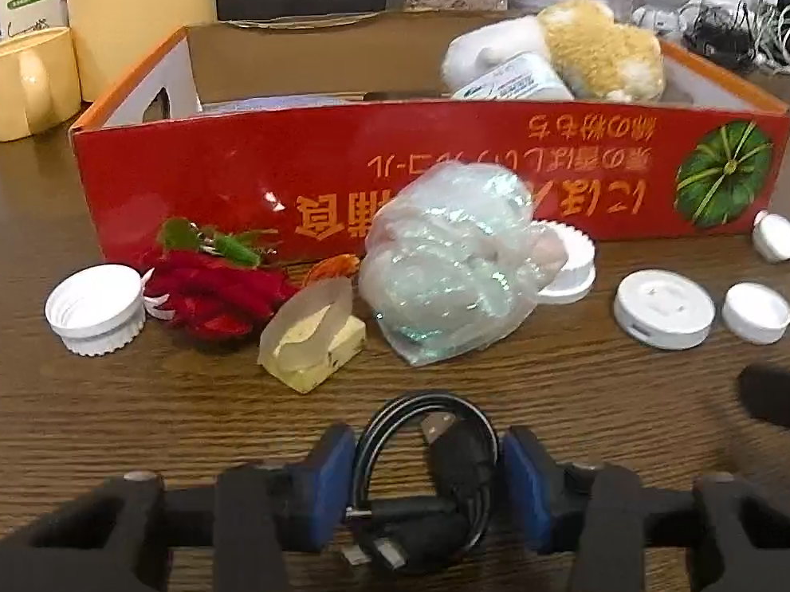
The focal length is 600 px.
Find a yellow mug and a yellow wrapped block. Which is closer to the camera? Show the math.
Yellow mug: pixel (29, 84), depth ~ 34.4 cm
Yellow wrapped block: pixel (316, 347), depth ~ 18.5 cm
Compare the depths: 18.5 < 34.4
Closer: yellow wrapped block
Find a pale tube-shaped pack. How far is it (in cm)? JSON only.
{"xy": [516, 80], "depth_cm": 28.1}
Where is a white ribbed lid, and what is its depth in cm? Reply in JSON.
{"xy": [97, 309], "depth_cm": 19.4}
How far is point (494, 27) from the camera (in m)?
0.340
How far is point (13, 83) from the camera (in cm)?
36.0
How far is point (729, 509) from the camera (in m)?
0.081
